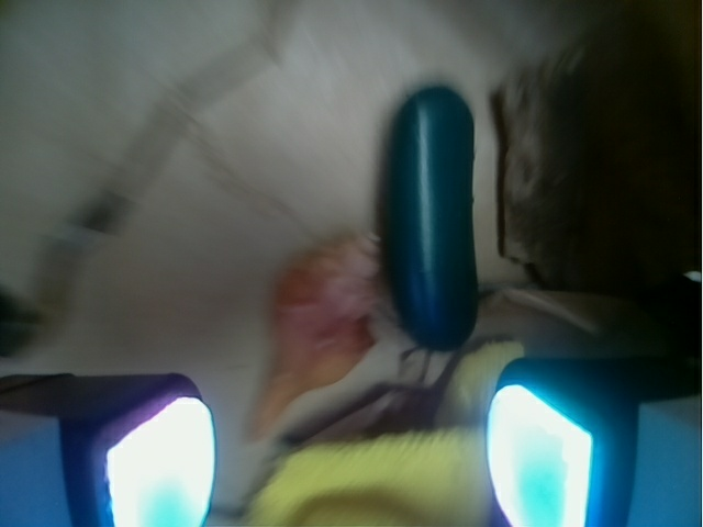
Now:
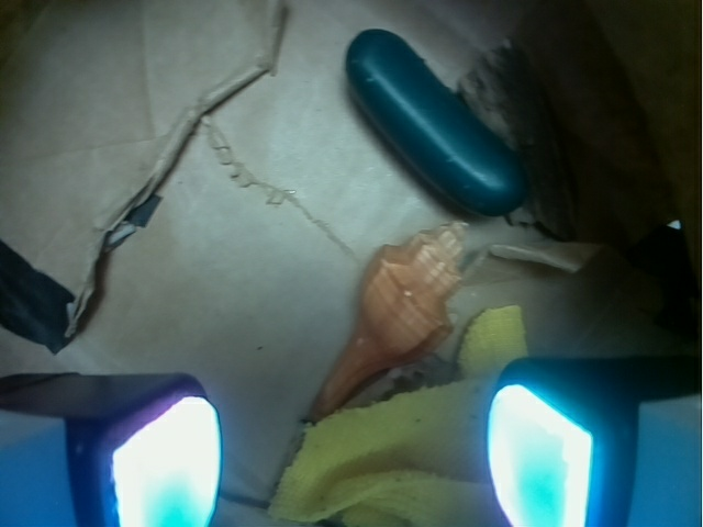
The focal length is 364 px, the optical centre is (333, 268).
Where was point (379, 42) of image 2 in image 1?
moved
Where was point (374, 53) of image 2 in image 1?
moved
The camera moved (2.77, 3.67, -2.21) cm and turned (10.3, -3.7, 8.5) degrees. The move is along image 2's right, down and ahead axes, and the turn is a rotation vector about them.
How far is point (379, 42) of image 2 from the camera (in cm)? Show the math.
Same point in image 1: it moved, so can't triangulate
Depth ≈ 11.7 cm
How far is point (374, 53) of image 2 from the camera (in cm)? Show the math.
Same point in image 1: it moved, so can't triangulate
Depth ≈ 11.6 cm
